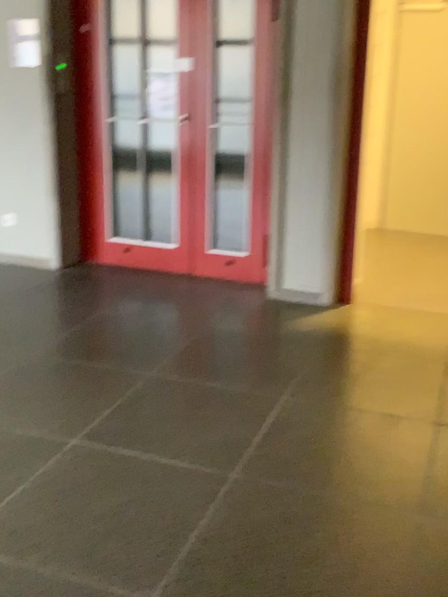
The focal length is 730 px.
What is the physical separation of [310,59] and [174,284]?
1.74 metres

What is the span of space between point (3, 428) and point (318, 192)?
2.31 m

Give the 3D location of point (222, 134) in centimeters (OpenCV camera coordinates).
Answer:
(-1, -110, 482)

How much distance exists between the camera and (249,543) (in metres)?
2.37

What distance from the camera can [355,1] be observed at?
409cm

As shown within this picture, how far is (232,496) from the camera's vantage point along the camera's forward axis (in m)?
2.63

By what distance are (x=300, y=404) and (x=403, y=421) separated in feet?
1.49

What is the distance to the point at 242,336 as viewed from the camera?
4.11 m

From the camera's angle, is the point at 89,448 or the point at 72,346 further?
the point at 72,346

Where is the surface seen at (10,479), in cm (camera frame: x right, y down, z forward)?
(-77, 65, 272)

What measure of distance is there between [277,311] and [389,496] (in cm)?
198

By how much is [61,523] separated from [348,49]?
3.05 meters

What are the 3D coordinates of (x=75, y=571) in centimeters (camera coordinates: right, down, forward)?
(-44, 81, 225)

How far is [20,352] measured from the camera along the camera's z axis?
12.5ft

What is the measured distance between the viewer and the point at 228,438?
3.02 metres

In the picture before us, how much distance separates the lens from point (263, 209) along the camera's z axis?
4.80m

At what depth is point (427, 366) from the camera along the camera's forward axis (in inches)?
147

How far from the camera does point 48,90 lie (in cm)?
490

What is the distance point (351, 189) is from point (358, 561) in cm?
264
